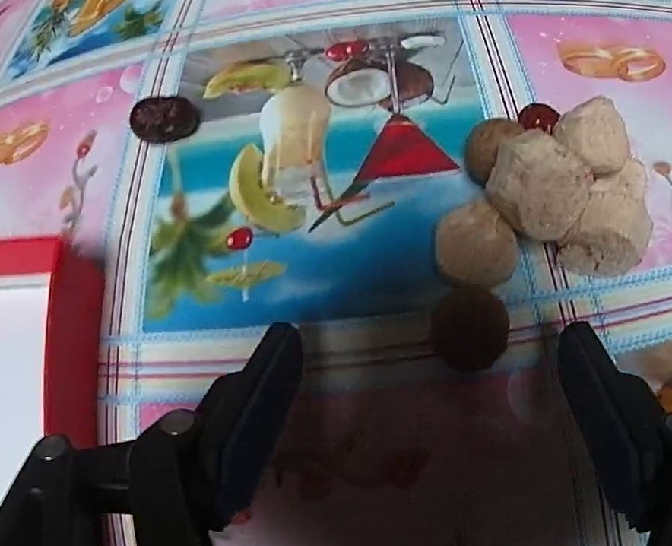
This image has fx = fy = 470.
1. depth of the dark round fruit seen at (469,327)
Measure in inches.
4.4 inches
2. does the camera sit more than 10 inches from the dark date seen at (165,118)
No
3. In three-dimensional space, how far apart are the spot at (220,423) and the dark date seen at (165,118) (inches)?
4.7 inches
4. Estimate how far from the lens the red-rimmed white tray seen at (76,313) is. Measure in inches.
5.2 inches
5. Compute the depth difference, the spot at (311,131) minus the spot at (55,240). Measure in inches.
1.4 inches
6. Tell me if the spot at (538,440) is beyond 2 inches from the camera.
Yes
